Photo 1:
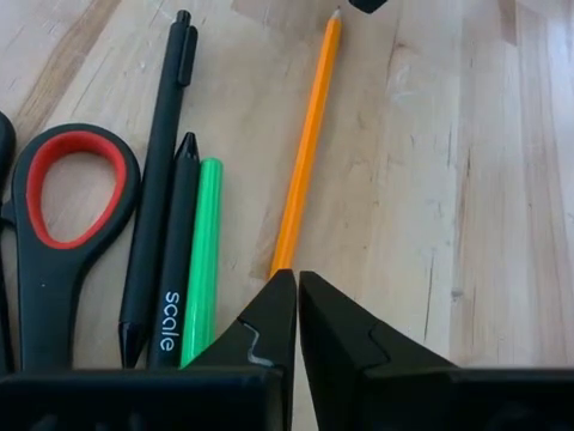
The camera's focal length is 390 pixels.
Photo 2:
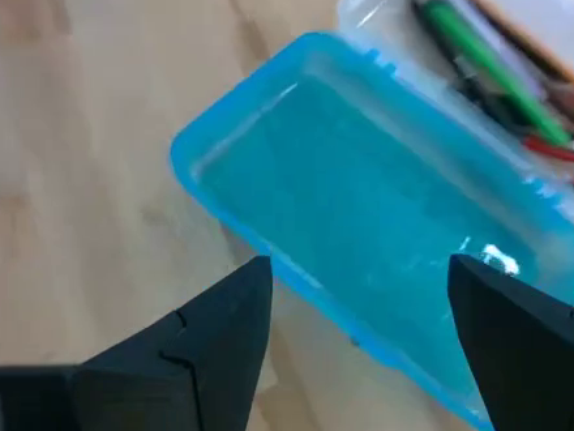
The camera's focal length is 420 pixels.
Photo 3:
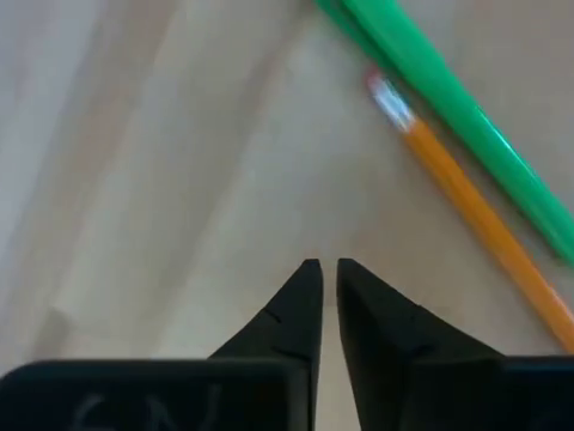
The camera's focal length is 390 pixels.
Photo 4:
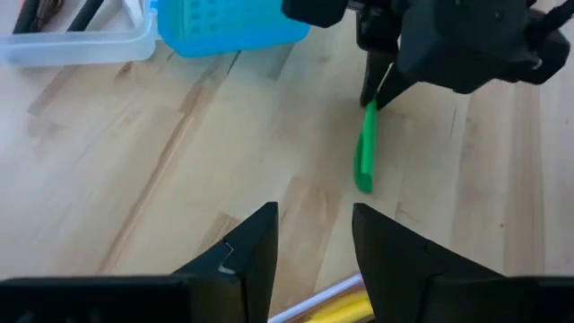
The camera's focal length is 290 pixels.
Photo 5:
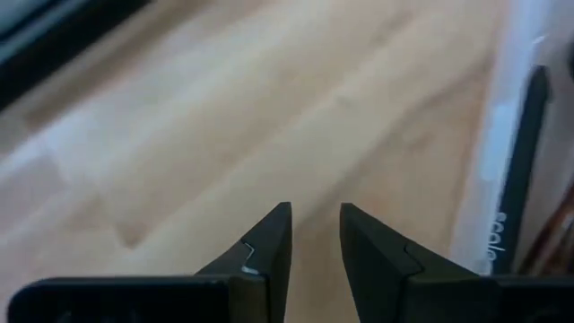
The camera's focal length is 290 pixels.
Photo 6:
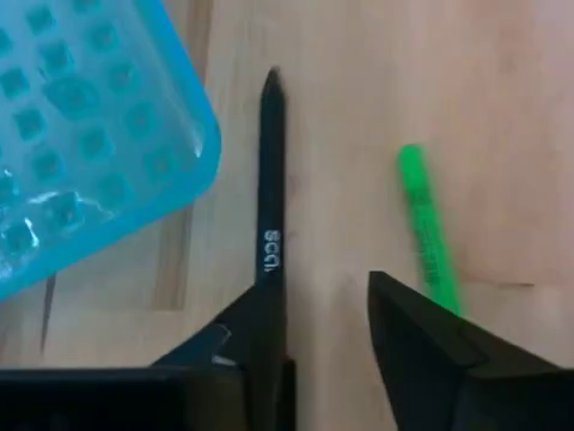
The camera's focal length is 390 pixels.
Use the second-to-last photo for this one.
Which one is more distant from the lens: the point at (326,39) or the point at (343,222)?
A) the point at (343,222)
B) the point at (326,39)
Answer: B
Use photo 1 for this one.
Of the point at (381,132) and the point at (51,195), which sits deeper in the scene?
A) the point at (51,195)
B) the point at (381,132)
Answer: B
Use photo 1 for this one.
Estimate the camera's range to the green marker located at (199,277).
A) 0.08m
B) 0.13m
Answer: B
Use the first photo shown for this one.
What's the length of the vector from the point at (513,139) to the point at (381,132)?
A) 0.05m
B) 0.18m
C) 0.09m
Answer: C
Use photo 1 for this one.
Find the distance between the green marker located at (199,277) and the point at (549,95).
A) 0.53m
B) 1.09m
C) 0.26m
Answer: C
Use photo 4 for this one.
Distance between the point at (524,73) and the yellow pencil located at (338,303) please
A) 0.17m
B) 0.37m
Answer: A
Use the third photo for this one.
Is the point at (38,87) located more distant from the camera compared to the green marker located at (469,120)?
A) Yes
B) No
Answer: A
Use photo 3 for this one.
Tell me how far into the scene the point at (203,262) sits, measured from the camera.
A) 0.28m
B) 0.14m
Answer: B
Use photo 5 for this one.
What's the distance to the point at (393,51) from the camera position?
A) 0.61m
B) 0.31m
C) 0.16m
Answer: C
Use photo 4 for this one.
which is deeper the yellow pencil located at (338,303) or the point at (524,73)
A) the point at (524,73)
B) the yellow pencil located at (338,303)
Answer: B
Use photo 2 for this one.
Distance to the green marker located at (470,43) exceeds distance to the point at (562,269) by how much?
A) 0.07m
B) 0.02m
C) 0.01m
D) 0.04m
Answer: D
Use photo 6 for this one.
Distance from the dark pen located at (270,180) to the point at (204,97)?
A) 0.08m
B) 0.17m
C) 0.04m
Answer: C
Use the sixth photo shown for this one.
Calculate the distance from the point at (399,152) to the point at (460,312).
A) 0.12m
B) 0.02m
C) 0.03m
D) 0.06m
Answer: D
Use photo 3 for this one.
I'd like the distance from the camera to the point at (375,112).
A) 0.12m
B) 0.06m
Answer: A
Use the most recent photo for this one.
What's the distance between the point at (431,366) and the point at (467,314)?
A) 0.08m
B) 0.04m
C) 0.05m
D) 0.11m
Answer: A
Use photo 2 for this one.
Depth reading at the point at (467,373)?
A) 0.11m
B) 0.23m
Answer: B
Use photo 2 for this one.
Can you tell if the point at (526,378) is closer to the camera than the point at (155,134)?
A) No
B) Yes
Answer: B
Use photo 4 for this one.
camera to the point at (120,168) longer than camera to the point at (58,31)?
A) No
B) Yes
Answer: A
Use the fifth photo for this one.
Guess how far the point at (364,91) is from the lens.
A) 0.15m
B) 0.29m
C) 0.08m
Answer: A
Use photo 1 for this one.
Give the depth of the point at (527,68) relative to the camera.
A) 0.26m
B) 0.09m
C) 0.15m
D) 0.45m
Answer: A
